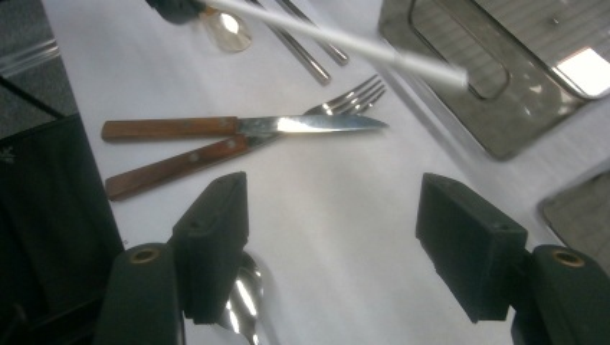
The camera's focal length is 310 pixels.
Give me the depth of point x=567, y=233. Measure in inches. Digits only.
7.3

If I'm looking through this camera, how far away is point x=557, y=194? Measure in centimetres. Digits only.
18.8

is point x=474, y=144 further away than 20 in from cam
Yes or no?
No.

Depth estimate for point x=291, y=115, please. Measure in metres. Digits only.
0.226

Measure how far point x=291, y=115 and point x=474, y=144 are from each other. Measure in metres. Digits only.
0.132

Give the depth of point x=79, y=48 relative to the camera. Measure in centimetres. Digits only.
26.2

